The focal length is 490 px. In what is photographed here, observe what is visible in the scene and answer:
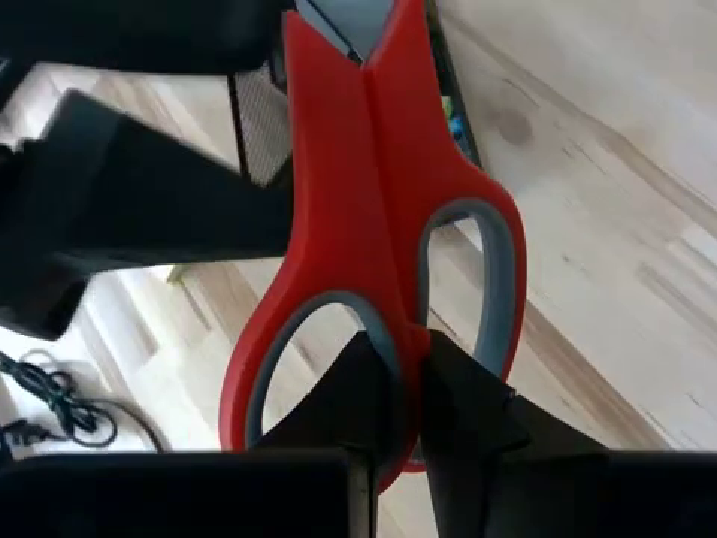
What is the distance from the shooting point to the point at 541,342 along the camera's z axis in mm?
261

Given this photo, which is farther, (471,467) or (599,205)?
(599,205)

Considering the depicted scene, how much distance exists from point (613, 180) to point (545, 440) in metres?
0.237

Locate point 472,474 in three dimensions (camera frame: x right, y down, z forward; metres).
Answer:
(0.017, 0.030, 0.070)

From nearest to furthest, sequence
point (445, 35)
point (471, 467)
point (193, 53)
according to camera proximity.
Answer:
point (471, 467) < point (193, 53) < point (445, 35)

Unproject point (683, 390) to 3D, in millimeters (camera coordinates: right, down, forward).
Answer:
(159, 60, 233)

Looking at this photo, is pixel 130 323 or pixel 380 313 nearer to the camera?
pixel 380 313

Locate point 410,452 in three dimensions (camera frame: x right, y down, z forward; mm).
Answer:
(10, 35, 93)

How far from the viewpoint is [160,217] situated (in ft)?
0.430

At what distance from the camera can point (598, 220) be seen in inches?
10.16

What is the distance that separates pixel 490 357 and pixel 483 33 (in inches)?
9.95

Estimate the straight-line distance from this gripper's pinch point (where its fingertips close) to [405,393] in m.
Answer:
0.019

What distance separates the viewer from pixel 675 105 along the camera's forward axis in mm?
251

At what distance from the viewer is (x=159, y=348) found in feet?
1.200

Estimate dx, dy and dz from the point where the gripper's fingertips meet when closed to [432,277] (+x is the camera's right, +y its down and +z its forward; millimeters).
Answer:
(34, -15, 184)

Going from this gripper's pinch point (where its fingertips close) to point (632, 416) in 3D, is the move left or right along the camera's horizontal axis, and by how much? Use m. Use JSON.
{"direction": "right", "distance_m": 0.127}

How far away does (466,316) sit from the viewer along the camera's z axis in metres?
0.278

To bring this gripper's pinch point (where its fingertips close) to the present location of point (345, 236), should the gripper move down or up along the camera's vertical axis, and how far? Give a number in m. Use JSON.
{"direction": "up", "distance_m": 0.026}

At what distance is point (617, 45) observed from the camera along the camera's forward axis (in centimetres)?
26.6

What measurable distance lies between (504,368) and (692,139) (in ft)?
0.694

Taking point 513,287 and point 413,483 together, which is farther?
point 413,483

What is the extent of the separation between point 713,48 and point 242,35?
0.266 meters

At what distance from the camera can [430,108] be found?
0.094 m

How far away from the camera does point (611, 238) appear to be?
10.01 inches

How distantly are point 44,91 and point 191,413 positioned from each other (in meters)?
0.352

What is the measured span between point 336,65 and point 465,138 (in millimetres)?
216

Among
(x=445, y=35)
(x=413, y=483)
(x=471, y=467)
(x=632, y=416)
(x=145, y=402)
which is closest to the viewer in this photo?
(x=471, y=467)
